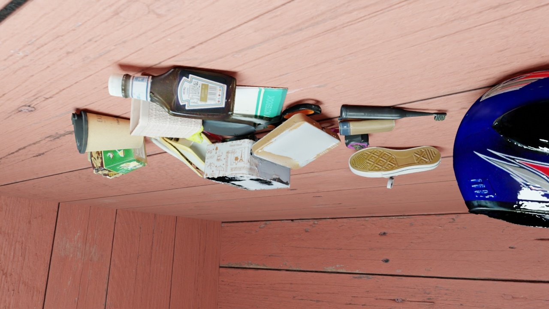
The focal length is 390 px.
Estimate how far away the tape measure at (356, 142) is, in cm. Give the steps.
Opposite edges: (345, 143), (368, 141)
Real size ≈ 5.7 cm
Size in pixels = √((368 − 345)² + (143 − 141)²) = 23 px
Depth = focal length × real size / size in pixels = 390 × 5.7 / 23 = 96.7 cm
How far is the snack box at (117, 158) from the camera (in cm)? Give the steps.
Opposite edges: (91, 166), (146, 156)
Real size ≈ 13.8 cm
Size in pixels = √((146 − 91)² + (166 − 156)²) = 56 px
Depth = focal length × real size / size in pixels = 390 × 13.8 / 56 = 96.1 cm
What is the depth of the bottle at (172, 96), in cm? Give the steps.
Opposite edges: (107, 83), (235, 98)
Real size ≈ 20.6 cm
Size in pixels = √((235 − 107)² + (98 − 83)²) = 129 px
Depth = focal length × real size / size in pixels = 390 × 20.6 / 129 = 62.3 cm
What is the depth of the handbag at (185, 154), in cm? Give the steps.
Opposite edges: (150, 138), (203, 176)
Real size ≈ 16.5 cm
Size in pixels = √((203 − 150)² + (176 − 138)²) = 65 px
Depth = focal length × real size / size in pixels = 390 × 16.5 / 65 = 99.0 cm
